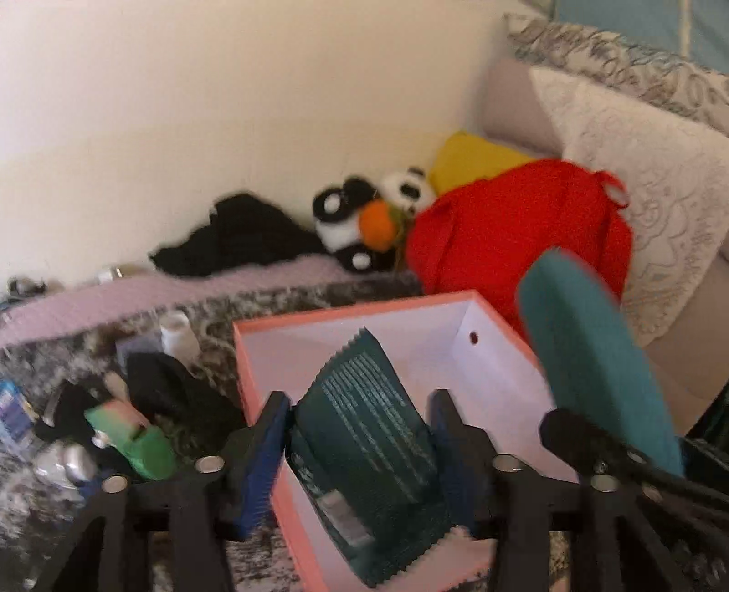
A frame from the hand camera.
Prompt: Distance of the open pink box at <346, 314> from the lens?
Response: 35 cm

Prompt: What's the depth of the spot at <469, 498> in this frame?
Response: 6 cm

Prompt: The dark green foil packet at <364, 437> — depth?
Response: 10 cm

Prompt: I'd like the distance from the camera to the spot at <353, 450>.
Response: 10 cm

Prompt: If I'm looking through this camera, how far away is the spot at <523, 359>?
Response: 36 cm

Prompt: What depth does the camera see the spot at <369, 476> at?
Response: 9 cm

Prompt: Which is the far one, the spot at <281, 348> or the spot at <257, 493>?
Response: The spot at <281, 348>

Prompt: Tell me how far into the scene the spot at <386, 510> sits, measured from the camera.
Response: 9 cm

